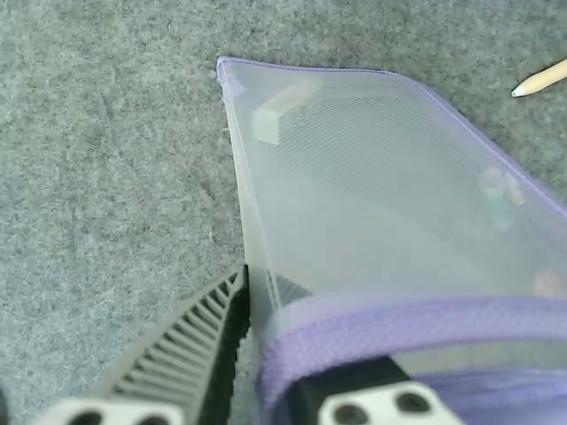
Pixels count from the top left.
I'd like the distance from the camera to point (123, 233). Answer in cm. A rough figure will do.
26 cm
Camera-to-point (61, 71) range? Answer in cm. A rough figure will do.
25 cm
how far apart point (123, 233) and point (85, 142)
Answer in cm. A rough figure will do.
6 cm
Length of the straight line joining point (356, 104) and point (61, 71)? Answer in cm. A rough figure will do.
18 cm
Guess how far point (8, 408) is from the lens. Answer in cm. A rough figure will do.
26 cm
What depth does the camera see point (16, 197) at? Answer in cm. A rough figure will do.
25 cm
Please report the distance between the lens and point (148, 63). Answer in cm. A rough figure will do.
25 cm
Give me the depth of point (356, 104). Answer in cm. A rough figure will do.
24 cm
